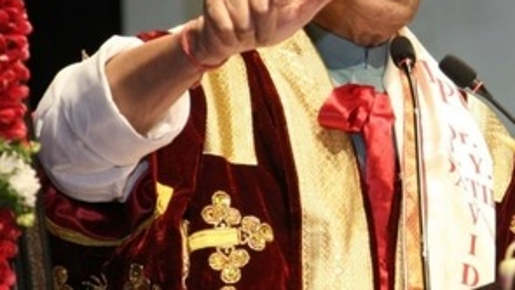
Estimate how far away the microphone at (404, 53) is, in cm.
686.0
